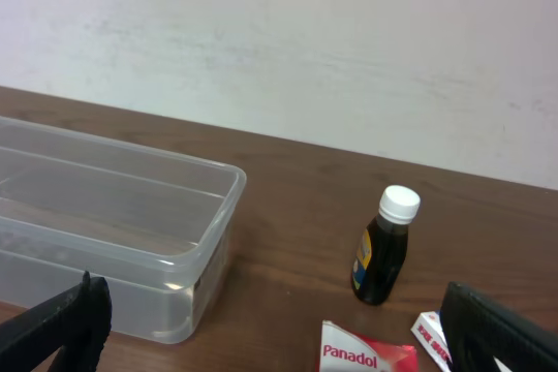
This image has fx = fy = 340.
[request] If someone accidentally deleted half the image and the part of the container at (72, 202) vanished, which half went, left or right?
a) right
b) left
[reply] b)
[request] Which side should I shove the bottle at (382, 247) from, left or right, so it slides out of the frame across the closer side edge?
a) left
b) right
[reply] a)
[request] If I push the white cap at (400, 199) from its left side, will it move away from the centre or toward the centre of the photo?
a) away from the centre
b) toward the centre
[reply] a)
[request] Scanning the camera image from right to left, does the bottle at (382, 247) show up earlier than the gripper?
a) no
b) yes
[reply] b)
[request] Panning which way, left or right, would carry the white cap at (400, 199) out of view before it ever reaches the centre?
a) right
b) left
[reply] b)
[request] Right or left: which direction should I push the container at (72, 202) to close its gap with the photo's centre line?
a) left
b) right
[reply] b)
